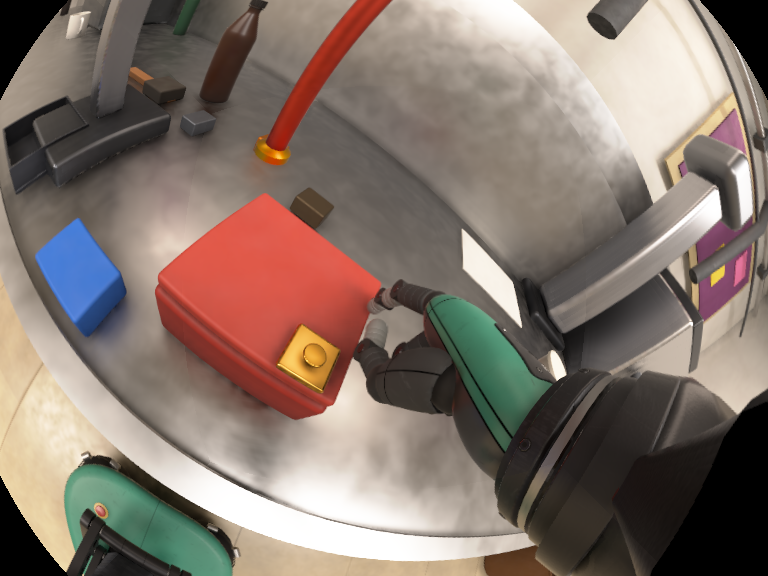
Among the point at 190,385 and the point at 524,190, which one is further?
the point at 524,190

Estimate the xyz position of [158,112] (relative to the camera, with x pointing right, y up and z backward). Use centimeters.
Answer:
(-32.7, 25.4, -20.6)

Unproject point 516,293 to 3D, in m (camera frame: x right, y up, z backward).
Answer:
(0.446, -0.019, -0.789)

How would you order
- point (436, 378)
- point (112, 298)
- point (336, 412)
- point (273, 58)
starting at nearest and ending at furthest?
point (436, 378) < point (112, 298) < point (336, 412) < point (273, 58)

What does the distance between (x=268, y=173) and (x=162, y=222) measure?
18.9 centimetres

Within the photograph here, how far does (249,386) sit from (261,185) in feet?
0.918

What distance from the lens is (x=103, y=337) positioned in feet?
0.385

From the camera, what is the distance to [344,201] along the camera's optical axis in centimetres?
42.8

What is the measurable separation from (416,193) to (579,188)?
542mm

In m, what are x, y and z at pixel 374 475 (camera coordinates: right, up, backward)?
(-0.010, -0.188, -0.211)

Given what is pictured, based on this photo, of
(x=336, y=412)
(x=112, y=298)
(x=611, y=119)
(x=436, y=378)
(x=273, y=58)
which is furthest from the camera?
(x=273, y=58)

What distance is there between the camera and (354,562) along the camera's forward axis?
659mm

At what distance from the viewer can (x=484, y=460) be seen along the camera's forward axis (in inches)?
2.52

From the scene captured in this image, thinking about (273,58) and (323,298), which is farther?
(273,58)

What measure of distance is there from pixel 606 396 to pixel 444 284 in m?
0.454

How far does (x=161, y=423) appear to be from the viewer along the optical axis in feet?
0.409

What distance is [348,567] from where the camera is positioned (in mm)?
630

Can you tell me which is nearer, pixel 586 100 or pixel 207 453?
pixel 207 453

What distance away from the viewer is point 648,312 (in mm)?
579

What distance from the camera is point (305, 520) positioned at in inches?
5.34

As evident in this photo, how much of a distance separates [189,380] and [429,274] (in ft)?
1.351

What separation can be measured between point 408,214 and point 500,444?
54.1 centimetres

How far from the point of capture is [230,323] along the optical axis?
0.459ft
